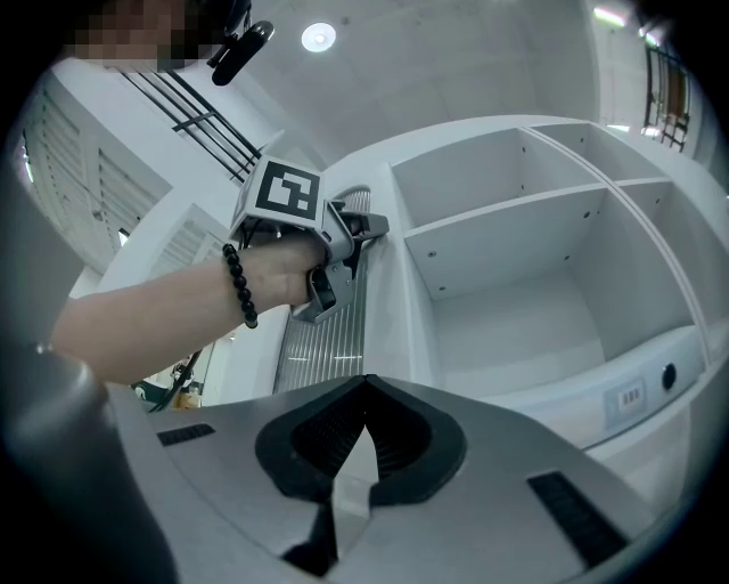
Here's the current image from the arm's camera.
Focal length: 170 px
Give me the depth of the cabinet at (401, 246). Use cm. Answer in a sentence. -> The cabinet at (401, 246) lies at roughly 25.4 centimeters from the camera.
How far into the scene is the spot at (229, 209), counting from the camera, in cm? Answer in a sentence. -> The spot at (229, 209) appears at a camera distance of 116.2 centimeters.
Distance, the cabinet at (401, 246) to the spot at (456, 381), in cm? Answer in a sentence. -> In the real scene, the cabinet at (401, 246) and the spot at (456, 381) are separated by 31.3 centimeters, point to point.
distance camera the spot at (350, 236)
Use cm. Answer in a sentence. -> In camera coordinates, the spot at (350, 236) has a depth of 16.2 centimeters.
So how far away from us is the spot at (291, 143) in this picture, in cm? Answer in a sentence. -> In this image, the depth of the spot at (291, 143) is roughly 246.0 centimeters.
